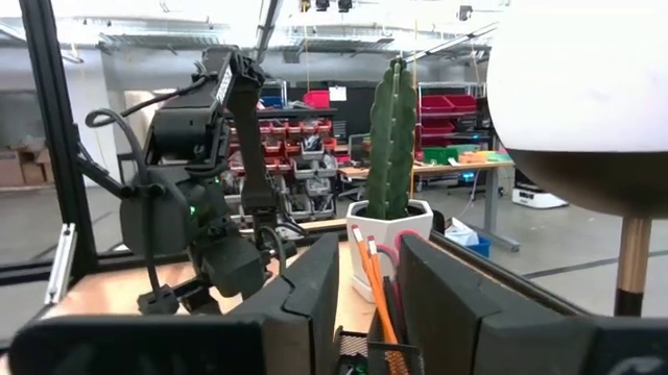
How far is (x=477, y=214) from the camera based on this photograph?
374.3cm

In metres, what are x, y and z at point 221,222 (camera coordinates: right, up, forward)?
(-0.128, -0.037, 0.378)

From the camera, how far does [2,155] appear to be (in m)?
5.020

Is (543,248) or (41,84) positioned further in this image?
(543,248)

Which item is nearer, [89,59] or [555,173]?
[555,173]

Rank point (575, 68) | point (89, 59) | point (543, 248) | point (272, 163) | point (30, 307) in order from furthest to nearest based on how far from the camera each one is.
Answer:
1. point (89, 59)
2. point (543, 248)
3. point (272, 163)
4. point (30, 307)
5. point (575, 68)

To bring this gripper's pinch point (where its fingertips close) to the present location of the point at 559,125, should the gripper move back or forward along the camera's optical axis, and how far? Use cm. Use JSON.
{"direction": "forward", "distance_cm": 8.7}

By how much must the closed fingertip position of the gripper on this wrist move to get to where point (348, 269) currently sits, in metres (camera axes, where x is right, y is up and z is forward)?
(0.013, -0.136, 0.543)

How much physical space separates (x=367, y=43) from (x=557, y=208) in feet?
11.963

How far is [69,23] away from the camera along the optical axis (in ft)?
15.522

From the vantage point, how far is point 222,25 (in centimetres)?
508.5

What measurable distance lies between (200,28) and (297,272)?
5950 millimetres

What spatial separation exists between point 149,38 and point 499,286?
20.418 ft

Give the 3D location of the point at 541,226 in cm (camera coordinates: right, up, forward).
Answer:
(211.3, -38.5, 344.7)

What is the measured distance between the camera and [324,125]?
2383 millimetres

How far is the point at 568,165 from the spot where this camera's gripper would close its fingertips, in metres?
0.163

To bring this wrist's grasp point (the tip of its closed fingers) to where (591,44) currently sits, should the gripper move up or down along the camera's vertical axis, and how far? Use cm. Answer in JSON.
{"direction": "up", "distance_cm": 9.5}

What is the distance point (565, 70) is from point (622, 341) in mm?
202

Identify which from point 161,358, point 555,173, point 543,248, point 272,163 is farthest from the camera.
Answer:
point 543,248

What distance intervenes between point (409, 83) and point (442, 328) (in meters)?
0.455

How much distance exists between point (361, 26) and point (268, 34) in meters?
1.394

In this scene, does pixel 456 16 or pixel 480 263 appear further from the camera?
pixel 456 16

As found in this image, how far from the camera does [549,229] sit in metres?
3.331

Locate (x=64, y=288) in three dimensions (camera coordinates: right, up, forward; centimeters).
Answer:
(-47.5, -17.3, 58.5)

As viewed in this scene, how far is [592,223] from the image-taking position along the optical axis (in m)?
3.475

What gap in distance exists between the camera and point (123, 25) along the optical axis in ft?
15.976

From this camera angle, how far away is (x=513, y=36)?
223 millimetres
